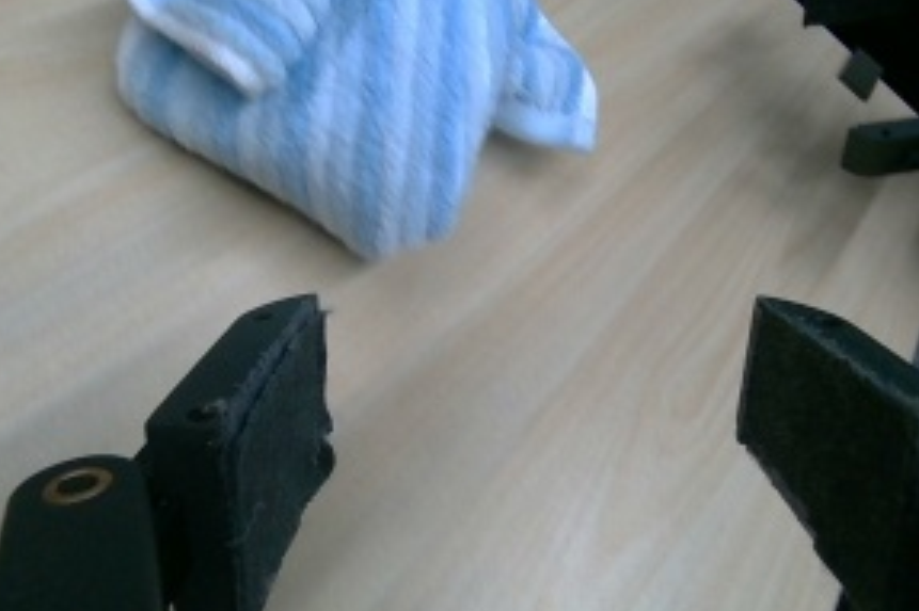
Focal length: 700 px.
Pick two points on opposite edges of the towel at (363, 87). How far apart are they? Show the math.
Physical size ≈ 14.0 cm
Edges: (120, 87), (593, 87)
Apparent size = 593 − 120 = 473 px
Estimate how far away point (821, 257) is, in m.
0.292
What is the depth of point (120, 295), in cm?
15.9
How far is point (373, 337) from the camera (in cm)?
18.1
